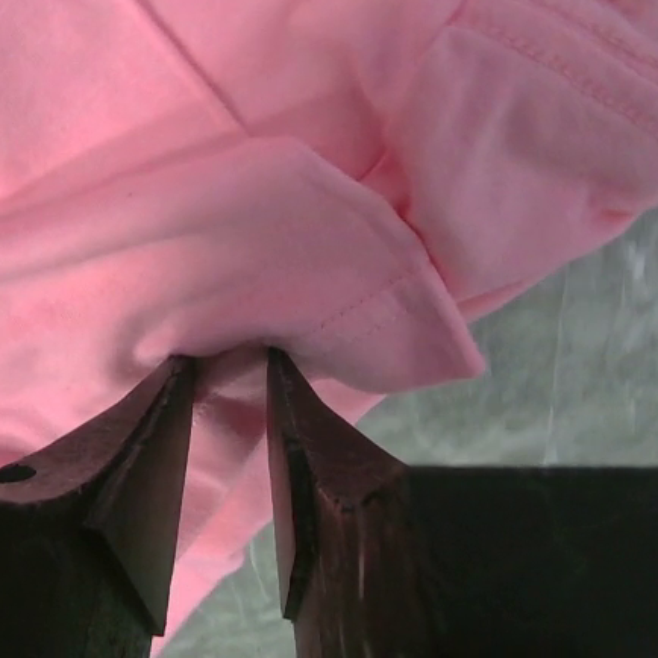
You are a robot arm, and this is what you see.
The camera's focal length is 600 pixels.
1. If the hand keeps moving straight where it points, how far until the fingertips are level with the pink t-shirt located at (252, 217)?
about 1.1cm
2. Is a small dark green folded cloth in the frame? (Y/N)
N
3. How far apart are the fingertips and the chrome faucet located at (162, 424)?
chrome faucet not found
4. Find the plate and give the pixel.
not found
